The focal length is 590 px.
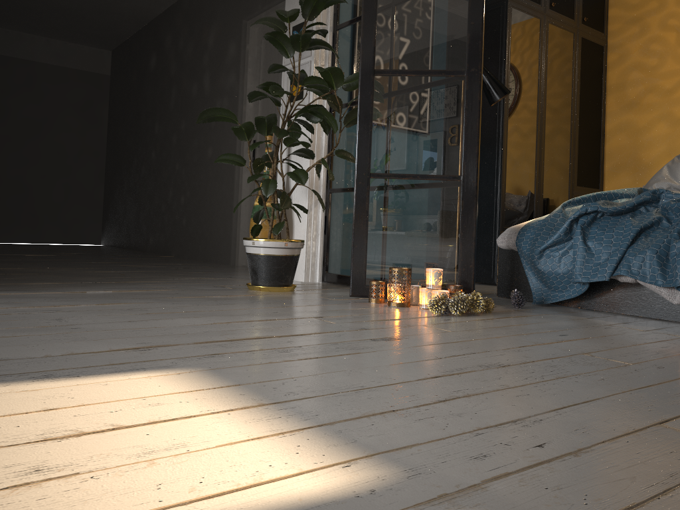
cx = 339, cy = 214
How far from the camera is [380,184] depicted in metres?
3.12

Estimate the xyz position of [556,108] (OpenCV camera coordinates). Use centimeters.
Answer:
(178, -87, 483)

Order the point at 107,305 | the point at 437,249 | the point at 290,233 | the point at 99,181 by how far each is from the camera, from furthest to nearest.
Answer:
the point at 99,181
the point at 290,233
the point at 437,249
the point at 107,305

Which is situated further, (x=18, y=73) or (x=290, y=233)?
(x=18, y=73)

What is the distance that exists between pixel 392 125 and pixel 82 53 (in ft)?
24.1

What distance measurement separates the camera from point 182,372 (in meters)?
1.40

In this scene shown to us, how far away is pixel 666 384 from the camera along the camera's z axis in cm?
149

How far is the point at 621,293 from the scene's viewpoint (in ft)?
9.59

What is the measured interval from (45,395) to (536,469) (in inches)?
36.3

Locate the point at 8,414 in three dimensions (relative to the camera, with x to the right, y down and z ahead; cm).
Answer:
(-58, 35, 104)

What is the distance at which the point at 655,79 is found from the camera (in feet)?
16.3

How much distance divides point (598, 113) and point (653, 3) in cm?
100

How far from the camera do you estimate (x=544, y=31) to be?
15.5 ft

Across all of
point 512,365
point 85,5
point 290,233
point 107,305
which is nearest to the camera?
point 512,365

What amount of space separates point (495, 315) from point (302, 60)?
2387 mm

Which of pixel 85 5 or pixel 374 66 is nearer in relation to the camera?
pixel 374 66

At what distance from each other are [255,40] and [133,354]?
4.47m

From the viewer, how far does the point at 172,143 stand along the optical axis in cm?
680

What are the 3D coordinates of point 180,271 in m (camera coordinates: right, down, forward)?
(-1.22, 0.43, 4.51)

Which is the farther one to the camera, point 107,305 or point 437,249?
point 437,249

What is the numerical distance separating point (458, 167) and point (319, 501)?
2476 millimetres

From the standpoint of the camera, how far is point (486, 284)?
4.56m

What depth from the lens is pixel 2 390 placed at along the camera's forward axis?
1190 mm
